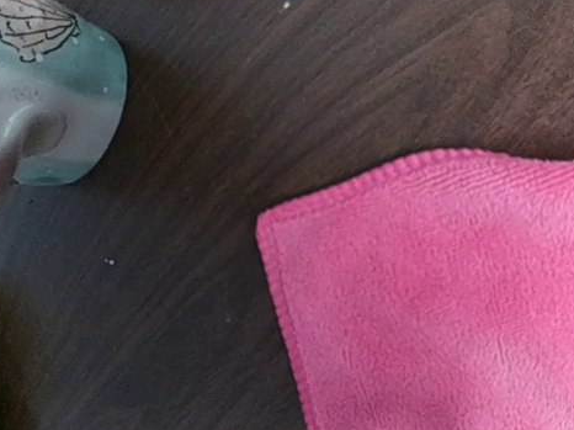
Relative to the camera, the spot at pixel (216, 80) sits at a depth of 0.145 meters.
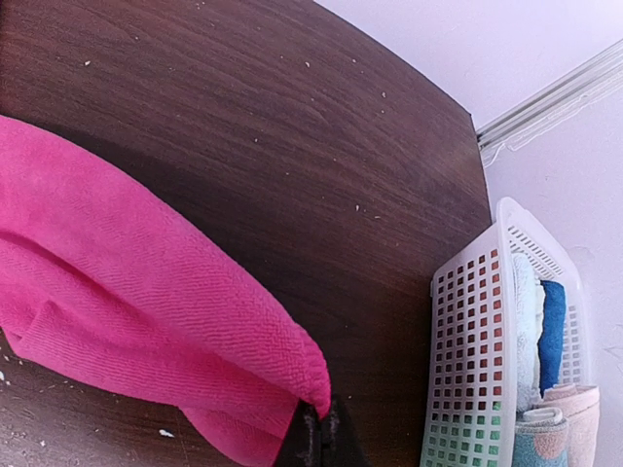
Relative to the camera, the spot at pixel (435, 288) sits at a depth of 0.297 meters.
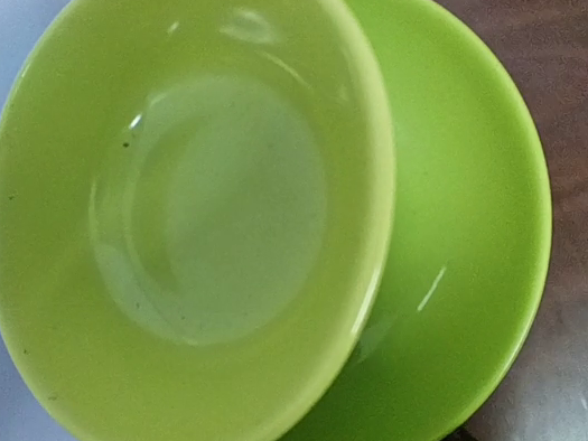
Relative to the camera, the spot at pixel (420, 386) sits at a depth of 0.079 meters.
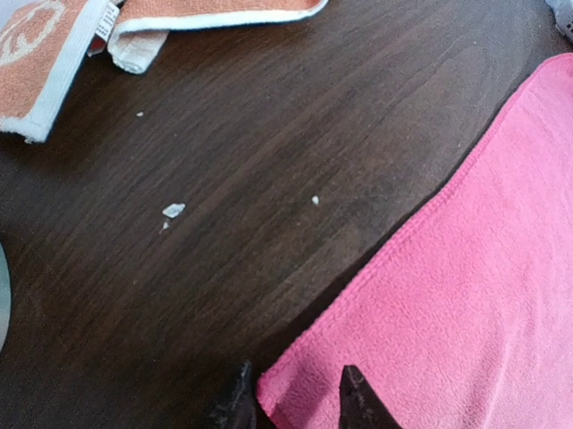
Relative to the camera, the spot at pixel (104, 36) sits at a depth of 0.094 meters.
